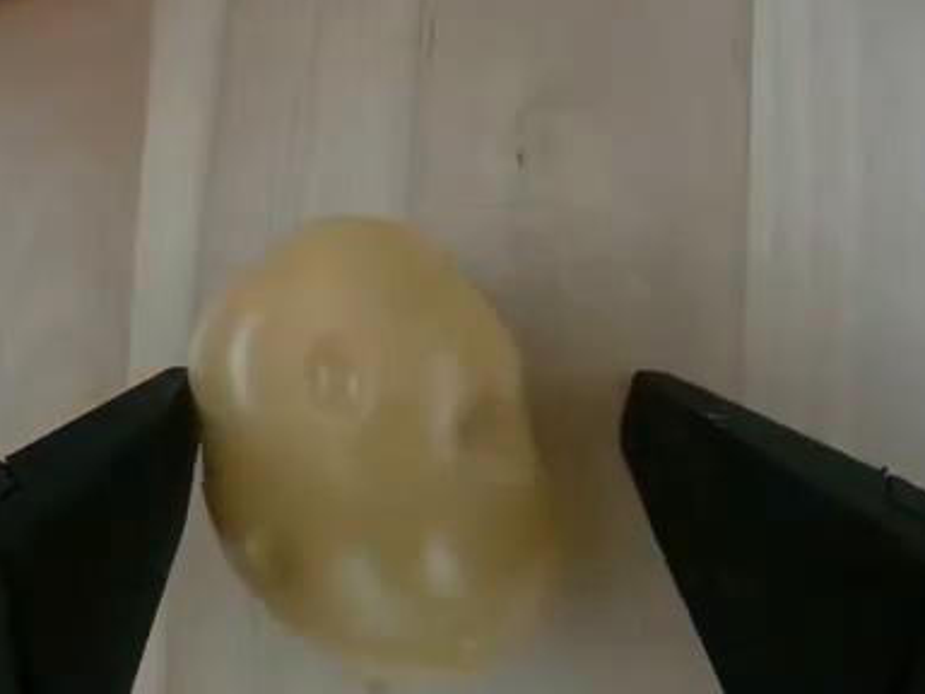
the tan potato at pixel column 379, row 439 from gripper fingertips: 1.0 in
